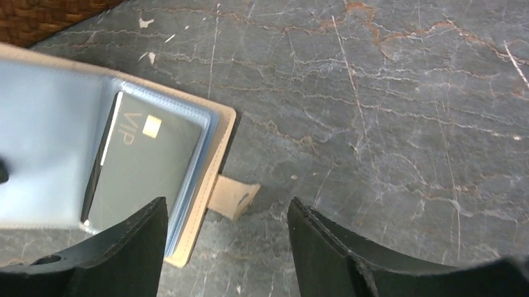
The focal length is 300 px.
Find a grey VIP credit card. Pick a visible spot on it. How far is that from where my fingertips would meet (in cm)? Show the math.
Where the fingertips would meet: at (227, 202), depth: about 15.0 cm
Grey VIP credit card: at (146, 150), depth: about 18.1 cm
Ahead = object depth - fingertip depth = 18.1 - 15.0 = 3.1 cm
Right of the fingertips: about -4.9 cm
Down from the fingertips: about -2.8 cm
Straight-line distance = sqrt(ahead^2 + right^2 + down^2) = sqrt(3.1^2 + (-4.9)^2 + (-2.8)^2) = 6.4 cm
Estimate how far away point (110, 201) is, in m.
0.190
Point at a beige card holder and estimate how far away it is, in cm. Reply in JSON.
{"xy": [224, 196], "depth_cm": 18.7}
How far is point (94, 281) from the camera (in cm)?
7.0
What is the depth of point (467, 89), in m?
0.160
